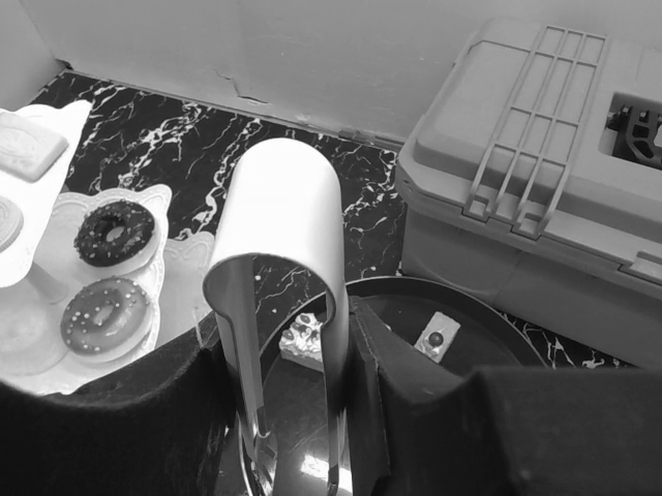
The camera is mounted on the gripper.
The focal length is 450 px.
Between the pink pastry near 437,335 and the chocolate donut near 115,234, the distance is 30.4 cm.
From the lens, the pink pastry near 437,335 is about 43.3 cm away.
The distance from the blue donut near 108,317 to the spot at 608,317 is 42.4 cm.
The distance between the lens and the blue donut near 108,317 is 32.3 cm.
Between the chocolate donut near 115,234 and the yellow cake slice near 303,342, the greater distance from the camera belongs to the yellow cake slice.
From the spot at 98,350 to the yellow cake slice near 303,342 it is 18.7 cm.
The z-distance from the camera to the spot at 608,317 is 41.0 cm.
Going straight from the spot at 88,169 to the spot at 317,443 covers 49.6 cm.
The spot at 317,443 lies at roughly 42.0 cm from the camera.
